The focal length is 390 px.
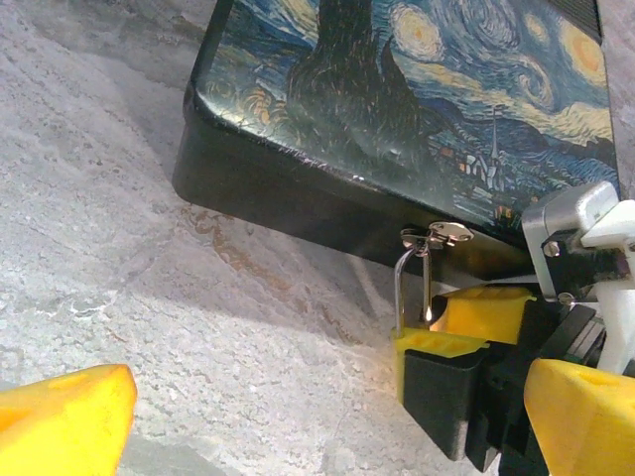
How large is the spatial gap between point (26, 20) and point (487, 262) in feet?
0.873

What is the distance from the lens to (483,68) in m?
0.200

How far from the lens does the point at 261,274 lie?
0.697 feet

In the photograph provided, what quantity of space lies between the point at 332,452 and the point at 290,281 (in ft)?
0.309

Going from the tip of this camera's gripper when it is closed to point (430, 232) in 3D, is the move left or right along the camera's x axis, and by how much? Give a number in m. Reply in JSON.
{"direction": "right", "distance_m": 0.048}

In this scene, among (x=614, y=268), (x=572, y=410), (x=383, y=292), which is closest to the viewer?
(x=572, y=410)

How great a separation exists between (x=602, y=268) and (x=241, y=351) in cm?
16.0

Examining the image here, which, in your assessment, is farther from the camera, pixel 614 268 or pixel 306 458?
pixel 306 458

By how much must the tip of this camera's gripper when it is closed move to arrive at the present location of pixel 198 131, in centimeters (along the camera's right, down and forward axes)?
(-4.3, -7.2, 3.9)

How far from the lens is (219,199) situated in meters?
0.192

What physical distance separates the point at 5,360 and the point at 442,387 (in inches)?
7.34

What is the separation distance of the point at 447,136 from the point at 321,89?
0.208 feet

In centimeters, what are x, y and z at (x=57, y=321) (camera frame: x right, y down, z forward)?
(-11.6, 3.6, 16.9)

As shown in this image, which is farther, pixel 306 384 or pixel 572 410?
pixel 306 384

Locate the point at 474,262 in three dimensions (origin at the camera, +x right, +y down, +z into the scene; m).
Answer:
(0.082, 0.013, 0.210)

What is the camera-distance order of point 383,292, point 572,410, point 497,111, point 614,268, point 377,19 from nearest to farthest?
point 572,410 < point 614,268 < point 377,19 < point 497,111 < point 383,292

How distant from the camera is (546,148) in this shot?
0.677 feet

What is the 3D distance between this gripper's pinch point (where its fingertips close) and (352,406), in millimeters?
138

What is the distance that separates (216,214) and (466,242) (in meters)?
0.129

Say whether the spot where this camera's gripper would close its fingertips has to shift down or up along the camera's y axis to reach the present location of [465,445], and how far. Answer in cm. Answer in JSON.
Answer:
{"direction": "down", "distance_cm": 6.2}

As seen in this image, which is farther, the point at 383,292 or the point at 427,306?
the point at 383,292

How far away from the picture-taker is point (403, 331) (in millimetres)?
213

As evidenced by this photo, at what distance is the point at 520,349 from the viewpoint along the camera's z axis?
0.167 metres

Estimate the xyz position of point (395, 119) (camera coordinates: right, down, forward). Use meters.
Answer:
(0.031, -0.051, 0.165)

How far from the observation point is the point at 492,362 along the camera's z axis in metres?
0.165

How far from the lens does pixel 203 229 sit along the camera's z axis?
205 mm

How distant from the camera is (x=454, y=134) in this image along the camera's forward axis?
0.179m
